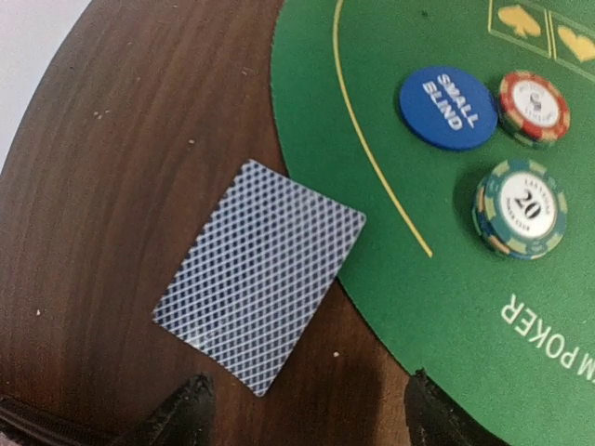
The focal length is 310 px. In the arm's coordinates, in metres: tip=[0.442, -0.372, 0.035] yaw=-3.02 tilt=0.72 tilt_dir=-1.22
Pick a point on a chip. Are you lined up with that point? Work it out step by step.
Chip: pixel (535, 109)
Where the gripper would land if lowered vertically: (322, 378)
Offset right in the image ≈ 0.106 m
Offset up in the image ≈ 0.111 m
Image right, in the arm's axes = (cos(yaw), sin(yaw)) = (cos(-3.02), sin(-3.02)) = (-0.993, -0.121)
Image up, in the arm's axes = (-sin(yaw), cos(yaw)) = (0.121, -0.993)
Move = offset right · image right + offset up · image up = 0.106 · (-0.993, -0.121) + 0.111 · (0.121, -0.993) = (-0.092, -0.123) m
Goal = tip + move = (0.442, -0.372) + (-0.092, -0.123) = (0.350, -0.495) m
Length of the move = √((-0.092)² + (-0.123)²) = 0.154 m
Lined up (within 0.02 m)? 0.154 ≥ 0.02, so no
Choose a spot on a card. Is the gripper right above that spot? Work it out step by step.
Card: pixel (246, 290)
Where the gripper would land if lowered vertically: (322, 378)
Offset right in the image ≈ -0.031 m
Offset up in the image ≈ 0.036 m
Image right, in the arm's axes = (cos(yaw), sin(yaw)) = (cos(-3.02), sin(-3.02)) = (-0.993, -0.121)
Image up, in the arm's axes = (-sin(yaw), cos(yaw)) = (0.121, -0.993)
Move = offset right · image right + offset up · image up = -0.031 · (-0.993, -0.121) + 0.036 · (0.121, -0.993) = (0.035, -0.032) m
Goal = tip + move = (0.442, -0.372) + (0.035, -0.032) = (0.477, -0.404) m
Length of the move = √(0.035² + (-0.032)²) = 0.047 m
Lined up (within 0.02 m)? 0.047 ≥ 0.02, so no
